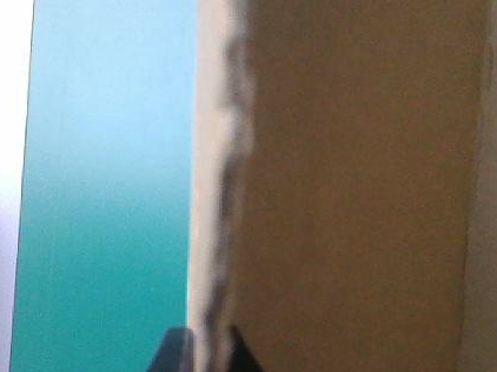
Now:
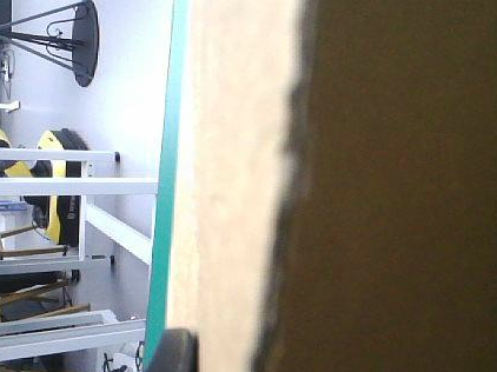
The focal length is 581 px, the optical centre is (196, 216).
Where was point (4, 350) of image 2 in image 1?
out of view
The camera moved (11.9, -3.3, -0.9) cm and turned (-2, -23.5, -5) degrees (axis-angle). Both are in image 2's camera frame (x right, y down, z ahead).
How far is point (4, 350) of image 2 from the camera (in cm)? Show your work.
Match in image 1: out of view, so can't triangulate
Depth by eye ≈ 221.9 cm
